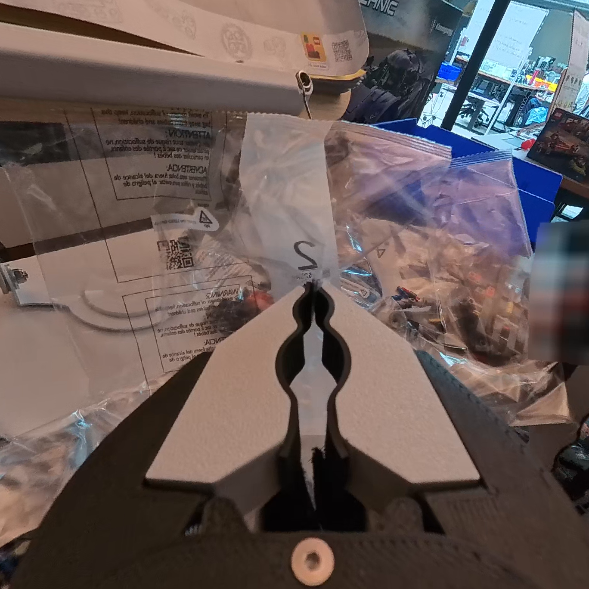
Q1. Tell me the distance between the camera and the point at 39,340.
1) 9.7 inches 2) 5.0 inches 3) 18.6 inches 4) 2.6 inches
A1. 1) 9.7 inches

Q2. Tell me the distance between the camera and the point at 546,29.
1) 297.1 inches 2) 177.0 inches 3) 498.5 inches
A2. 2) 177.0 inches

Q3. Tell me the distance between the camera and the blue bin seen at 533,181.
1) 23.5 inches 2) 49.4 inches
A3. 1) 23.5 inches

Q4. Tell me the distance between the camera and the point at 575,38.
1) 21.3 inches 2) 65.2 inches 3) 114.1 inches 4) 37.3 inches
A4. 2) 65.2 inches

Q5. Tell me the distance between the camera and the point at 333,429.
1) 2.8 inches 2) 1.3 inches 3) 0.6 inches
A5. 1) 2.8 inches

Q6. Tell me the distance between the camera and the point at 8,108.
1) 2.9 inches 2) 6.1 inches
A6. 2) 6.1 inches

